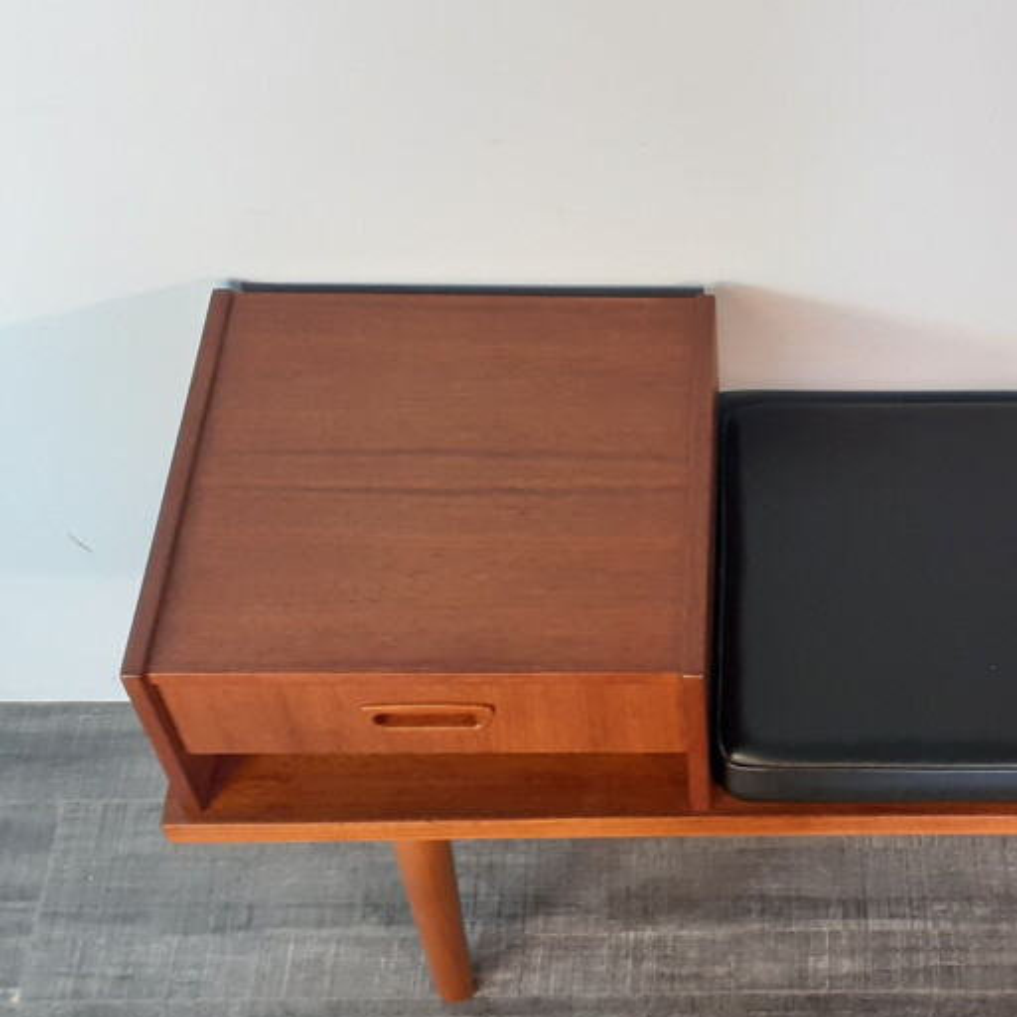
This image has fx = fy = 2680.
distance from the wooden bench frame located at (541, 777) to the teak wood panel located at (662, 807):
9 cm
camera range to the teak bench located at (779, 646):
189 cm
range the teak bench located at (779, 646) to the surface at (62, 126):
62 cm
distance camera to the teak wood panel located at (662, 807):
189 cm
the wooden cabinet located at (434, 541) distance from the drawer front located at (426, 712):
12 cm
the wooden bench frame located at (541, 777) camera depth:
191 cm
3D distance between the surface at (811, 300) and the surface at (193, 26):
49 cm
